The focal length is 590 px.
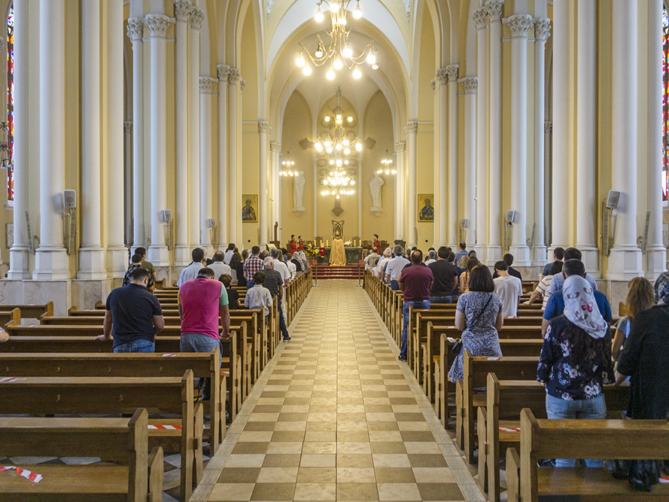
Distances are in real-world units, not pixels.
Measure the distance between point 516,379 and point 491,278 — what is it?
94cm

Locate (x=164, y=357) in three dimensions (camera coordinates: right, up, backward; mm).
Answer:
(-1525, -952, -5273)

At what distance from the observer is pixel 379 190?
1646 inches

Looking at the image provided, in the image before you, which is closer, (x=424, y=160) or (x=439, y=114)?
(x=439, y=114)

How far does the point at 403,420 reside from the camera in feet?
21.1

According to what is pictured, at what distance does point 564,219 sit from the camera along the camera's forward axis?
10321 millimetres

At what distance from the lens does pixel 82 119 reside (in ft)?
33.6

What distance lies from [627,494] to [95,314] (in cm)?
726

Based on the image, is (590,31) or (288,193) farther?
(288,193)

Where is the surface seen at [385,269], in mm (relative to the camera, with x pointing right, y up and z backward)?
(1219, -448, -13950)

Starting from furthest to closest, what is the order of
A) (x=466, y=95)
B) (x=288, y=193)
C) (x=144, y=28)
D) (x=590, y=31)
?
(x=288, y=193), (x=466, y=95), (x=144, y=28), (x=590, y=31)

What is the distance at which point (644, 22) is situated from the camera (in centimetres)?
995

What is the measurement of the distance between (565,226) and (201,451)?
7.85 metres

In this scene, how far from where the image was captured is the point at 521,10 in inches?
576

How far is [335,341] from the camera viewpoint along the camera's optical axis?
11727 millimetres

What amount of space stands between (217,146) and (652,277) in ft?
49.9

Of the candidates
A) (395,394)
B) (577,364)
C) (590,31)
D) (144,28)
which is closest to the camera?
(577,364)

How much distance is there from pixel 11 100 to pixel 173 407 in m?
18.0

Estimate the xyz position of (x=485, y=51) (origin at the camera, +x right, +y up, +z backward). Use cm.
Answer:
(398, 524, -1537)

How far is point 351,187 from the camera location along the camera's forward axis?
41.6 metres

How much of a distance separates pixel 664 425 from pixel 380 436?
10.5 feet

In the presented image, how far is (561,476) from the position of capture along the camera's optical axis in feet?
11.4

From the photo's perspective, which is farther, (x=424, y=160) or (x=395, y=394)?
(x=424, y=160)
